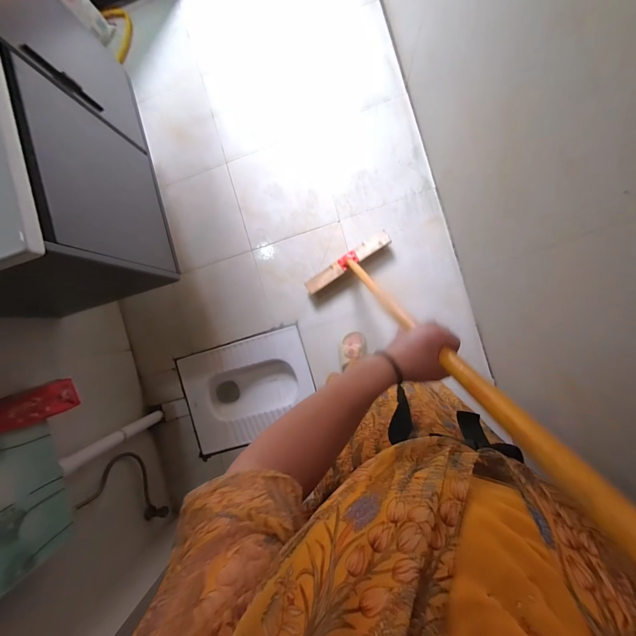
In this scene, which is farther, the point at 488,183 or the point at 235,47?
the point at 235,47

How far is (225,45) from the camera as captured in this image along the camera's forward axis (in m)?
1.322

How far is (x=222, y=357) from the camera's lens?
136.5 centimetres

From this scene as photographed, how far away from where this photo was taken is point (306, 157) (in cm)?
129.5

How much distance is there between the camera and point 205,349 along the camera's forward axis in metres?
1.374

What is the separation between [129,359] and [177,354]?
23.5 cm

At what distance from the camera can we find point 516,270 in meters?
0.870

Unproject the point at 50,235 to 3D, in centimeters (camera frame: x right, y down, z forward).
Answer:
(-54.2, -16.8, 62.4)

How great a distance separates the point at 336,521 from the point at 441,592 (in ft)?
0.225

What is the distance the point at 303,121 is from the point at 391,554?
59.18 inches

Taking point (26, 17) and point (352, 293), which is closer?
point (26, 17)

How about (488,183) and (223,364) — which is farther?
(223,364)

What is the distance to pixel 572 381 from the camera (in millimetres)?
739

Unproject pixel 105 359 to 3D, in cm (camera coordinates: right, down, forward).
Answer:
(-91.1, 17.7, 132.0)

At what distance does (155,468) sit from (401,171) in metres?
1.595

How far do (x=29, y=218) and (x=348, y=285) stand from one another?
38.49 inches

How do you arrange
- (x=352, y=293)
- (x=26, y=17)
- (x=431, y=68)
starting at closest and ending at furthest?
(x=26, y=17), (x=431, y=68), (x=352, y=293)

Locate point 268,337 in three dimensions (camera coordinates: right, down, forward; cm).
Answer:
(-21.9, 8.7, 135.2)

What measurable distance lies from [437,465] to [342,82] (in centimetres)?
151.9

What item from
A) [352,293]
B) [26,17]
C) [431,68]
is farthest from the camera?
[352,293]

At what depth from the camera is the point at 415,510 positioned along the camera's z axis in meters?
0.209

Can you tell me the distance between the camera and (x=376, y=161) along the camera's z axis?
1.252 m

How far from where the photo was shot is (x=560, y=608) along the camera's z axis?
0.581 ft
